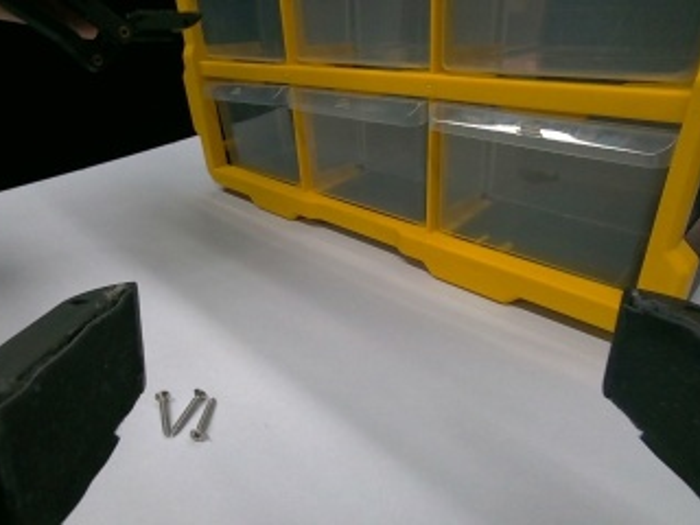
Query: How far into the scene is the cabinet at x=475, y=263, counting from the camera? A rough figure will do.
Result: Depth: 276 mm.
Query: how far is the screws at x=184, y=414 from the point at x=252, y=77 in real life
A rough figure will do.
Result: Somewhere around 257 mm.
Query: Tell me how far into the scene the point at x=204, y=263 sits, measured from the camera. A rough figure will do.
Result: Close to 345 mm.
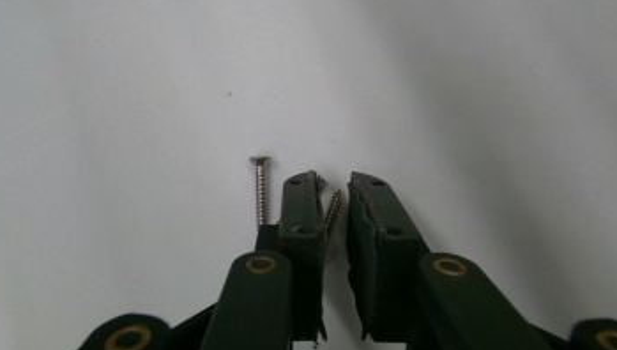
Query: How far into the scene is the point at x=527, y=124, counting from the camera? A rough figure will do.
Result: Depth: 117 mm.
Query: how far is the screw at x=331, y=211 from the point at x=556, y=121 in real life
A rough figure will do.
Result: Somewhere around 75 mm.
Query: Tell me how far into the scene the screw at x=331, y=211 sits, measured from the camera. A rough figure will do.
Result: Close to 96 mm.
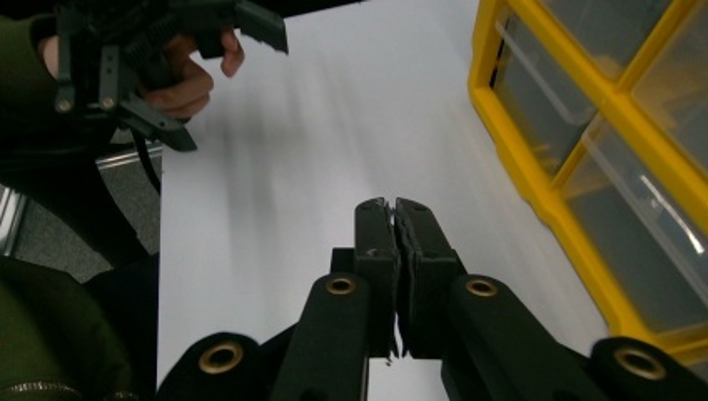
Query: How far into the scene is the organizer at x=516, y=142, counting from the camera? A rough figure will do.
Result: Depth: 302 mm.
Query: how far is the organizer at x=516, y=142 from the point at x=136, y=214 in real life
A rough figure will do.
Result: Somewhere around 1092 mm.
Query: Tell me how far into the scene the point at x=521, y=314 sits, measured from the camera. A rough figure will do.
Result: Close to 61 mm.
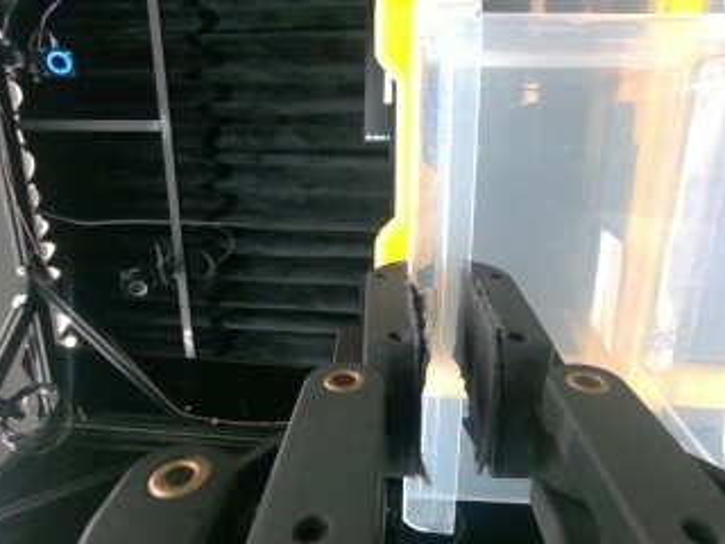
Query: How far into the scene is the point at x=87, y=404, counting from the camera? A rough figure will do.
Result: Depth: 1465 mm.
Query: how far is the point at x=87, y=404 from the point at x=340, y=227 in real life
A rough figure will do.
Result: Somewhere around 1083 mm.
Query: Tell me how far into the scene the point at x=96, y=309 sits, measured from the camera. A rough figure will do.
Result: Close to 2287 mm.
